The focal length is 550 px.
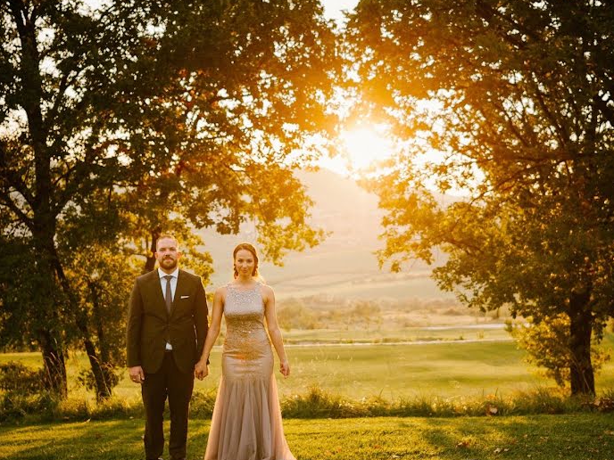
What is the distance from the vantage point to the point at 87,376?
1756 centimetres

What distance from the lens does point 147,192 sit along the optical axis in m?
14.9

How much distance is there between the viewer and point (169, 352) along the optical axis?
678 cm

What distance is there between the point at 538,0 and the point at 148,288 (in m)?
11.1

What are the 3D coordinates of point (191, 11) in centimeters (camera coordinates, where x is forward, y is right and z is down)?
(1370, -278, -531)

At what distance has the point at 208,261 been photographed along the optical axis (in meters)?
20.4

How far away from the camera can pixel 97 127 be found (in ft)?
42.0

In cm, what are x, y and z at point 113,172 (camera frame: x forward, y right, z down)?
(1318, -447, -133)

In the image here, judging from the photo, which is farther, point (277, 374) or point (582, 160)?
point (277, 374)

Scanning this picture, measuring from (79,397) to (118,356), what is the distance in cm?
459

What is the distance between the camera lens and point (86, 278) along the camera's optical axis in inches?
673

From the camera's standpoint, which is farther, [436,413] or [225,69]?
[225,69]

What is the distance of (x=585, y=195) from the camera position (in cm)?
1240

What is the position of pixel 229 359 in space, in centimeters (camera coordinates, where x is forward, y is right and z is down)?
(713, -98, 167)

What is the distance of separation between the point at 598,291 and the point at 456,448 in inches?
292

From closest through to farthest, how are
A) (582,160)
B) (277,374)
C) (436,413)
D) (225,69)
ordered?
(436,413), (582,160), (225,69), (277,374)

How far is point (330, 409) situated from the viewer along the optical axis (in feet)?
34.8

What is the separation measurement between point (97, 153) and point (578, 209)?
11680 mm

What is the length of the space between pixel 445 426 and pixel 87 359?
23.0 m

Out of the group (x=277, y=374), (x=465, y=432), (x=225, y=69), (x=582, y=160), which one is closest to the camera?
(x=465, y=432)

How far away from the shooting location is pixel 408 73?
14.6 metres

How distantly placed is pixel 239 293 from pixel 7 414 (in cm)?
789

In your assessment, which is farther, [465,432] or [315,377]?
[315,377]
